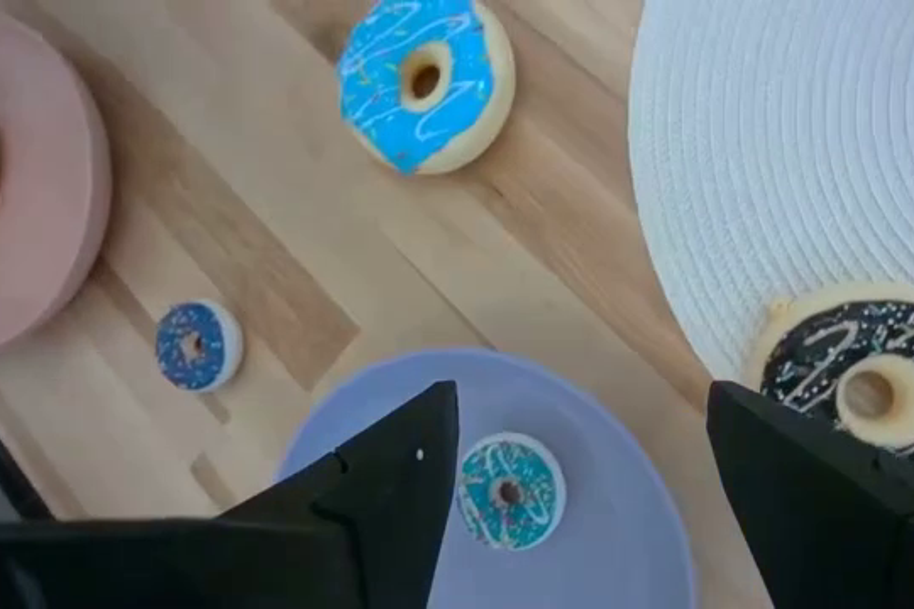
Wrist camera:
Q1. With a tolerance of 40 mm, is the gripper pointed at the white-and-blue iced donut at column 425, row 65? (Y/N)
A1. N

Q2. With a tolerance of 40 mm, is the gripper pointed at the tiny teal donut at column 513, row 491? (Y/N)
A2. N

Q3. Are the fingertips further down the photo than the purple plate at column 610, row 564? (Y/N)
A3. N.

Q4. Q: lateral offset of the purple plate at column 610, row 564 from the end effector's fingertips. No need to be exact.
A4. Best guess: 22 mm to the right.

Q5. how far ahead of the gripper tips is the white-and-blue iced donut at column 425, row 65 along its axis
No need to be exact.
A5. I'd say 171 mm.

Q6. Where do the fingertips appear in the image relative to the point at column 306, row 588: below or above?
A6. In the image, the fingertips are above the point at column 306, row 588.

